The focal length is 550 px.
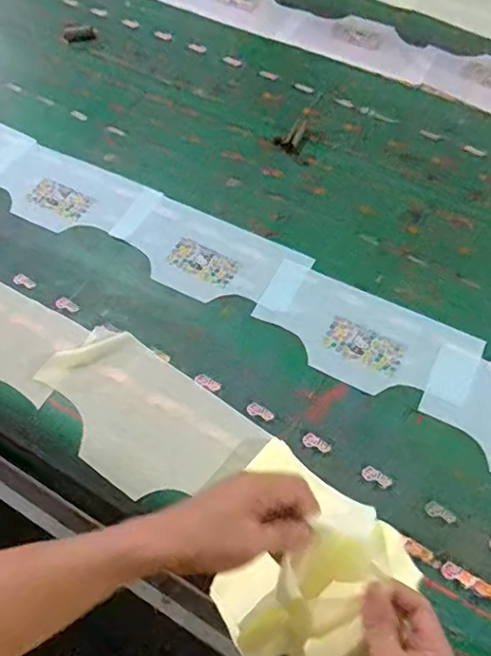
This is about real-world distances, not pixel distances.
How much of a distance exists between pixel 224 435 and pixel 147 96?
0.623 metres

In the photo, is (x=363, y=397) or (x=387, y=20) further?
(x=387, y=20)

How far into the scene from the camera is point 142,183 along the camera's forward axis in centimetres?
86.3

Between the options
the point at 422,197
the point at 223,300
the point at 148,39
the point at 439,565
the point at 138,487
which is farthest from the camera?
the point at 148,39

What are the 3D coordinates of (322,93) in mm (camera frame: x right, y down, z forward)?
(129, -392, 934)

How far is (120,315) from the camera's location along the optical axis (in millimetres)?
748

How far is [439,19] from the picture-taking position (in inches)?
41.58

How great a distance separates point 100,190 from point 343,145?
390 millimetres

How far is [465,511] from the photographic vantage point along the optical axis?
610 millimetres

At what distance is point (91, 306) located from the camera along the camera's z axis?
29.64 inches

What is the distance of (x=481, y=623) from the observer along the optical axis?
0.557m

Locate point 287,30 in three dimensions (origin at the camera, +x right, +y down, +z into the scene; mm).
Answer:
(78, -552, 1039)

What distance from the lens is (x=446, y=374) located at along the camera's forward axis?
68.7 cm

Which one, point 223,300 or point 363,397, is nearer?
point 363,397

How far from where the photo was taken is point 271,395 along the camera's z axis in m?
0.682

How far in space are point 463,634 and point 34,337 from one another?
0.645 metres

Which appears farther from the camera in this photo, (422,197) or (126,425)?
(422,197)

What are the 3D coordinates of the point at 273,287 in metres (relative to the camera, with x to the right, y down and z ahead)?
(0.038, -0.055, 0.757)

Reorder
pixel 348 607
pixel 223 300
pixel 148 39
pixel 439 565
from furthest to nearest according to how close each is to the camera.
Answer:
1. pixel 148 39
2. pixel 223 300
3. pixel 439 565
4. pixel 348 607

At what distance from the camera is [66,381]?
688 mm

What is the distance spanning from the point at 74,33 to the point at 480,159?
0.760 meters

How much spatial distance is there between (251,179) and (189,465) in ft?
1.489

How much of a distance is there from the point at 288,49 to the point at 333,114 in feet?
0.576
